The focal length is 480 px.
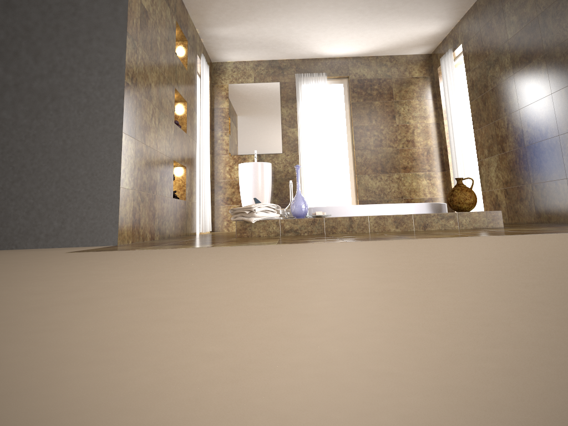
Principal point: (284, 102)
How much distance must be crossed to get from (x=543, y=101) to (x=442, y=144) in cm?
278

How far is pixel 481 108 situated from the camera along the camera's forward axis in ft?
18.1

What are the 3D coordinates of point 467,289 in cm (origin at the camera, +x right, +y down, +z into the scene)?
(26, 27, 69)

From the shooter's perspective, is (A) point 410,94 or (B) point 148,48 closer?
(B) point 148,48

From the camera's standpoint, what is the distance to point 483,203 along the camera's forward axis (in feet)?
18.2

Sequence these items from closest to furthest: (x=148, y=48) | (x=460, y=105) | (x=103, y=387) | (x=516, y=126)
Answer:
1. (x=103, y=387)
2. (x=148, y=48)
3. (x=516, y=126)
4. (x=460, y=105)

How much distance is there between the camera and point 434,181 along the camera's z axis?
683cm

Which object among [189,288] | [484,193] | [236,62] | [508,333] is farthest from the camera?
[236,62]

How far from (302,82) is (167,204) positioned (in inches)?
134

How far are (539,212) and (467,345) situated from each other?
15.0ft

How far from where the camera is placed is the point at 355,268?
3.43ft

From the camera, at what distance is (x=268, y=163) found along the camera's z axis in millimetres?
6556

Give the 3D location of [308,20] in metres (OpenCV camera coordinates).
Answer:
(0.30, -1.01, 5.90)

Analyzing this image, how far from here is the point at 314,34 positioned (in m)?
6.35

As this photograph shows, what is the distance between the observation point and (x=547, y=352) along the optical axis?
0.36m

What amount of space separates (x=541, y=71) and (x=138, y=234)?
142 inches

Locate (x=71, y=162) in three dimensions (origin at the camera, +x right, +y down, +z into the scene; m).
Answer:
(-1.37, 0.38, 3.10)

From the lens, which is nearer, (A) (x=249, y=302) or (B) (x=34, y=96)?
(A) (x=249, y=302)

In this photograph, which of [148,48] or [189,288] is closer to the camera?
[189,288]

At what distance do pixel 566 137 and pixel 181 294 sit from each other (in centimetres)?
397

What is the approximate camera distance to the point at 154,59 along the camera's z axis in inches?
158

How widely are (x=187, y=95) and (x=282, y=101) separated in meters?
2.07

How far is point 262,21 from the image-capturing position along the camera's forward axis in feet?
19.3
